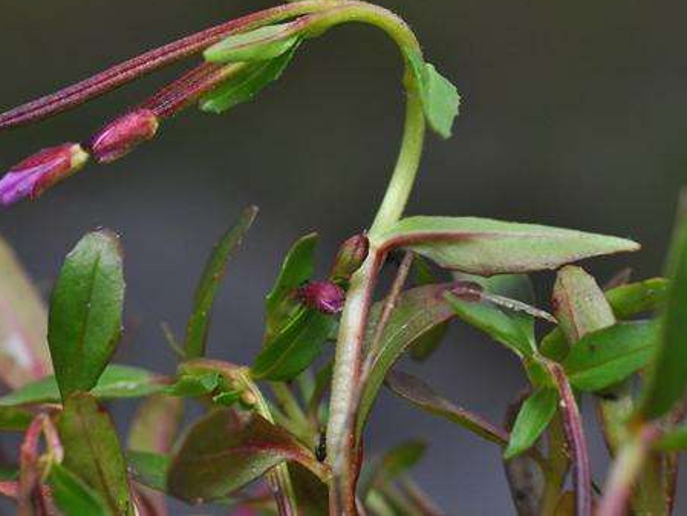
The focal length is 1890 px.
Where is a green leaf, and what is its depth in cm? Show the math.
Pixel: (496, 244)
Edges: (380, 238), (634, 250)
Size in the image = sqrt((634 - 380)^2 + (250 - 238)^2) = 254 px
Actual size ≈ 1.4 cm
Distance from the camera = focal length * actual size / size in the image = 1890 * 1.4 / 254 = 10.4 cm
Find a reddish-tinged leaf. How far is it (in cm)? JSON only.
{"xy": [2, 308], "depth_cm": 13.6}
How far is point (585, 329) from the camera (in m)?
0.103
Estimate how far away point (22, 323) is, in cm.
13.6
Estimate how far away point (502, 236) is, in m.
0.104
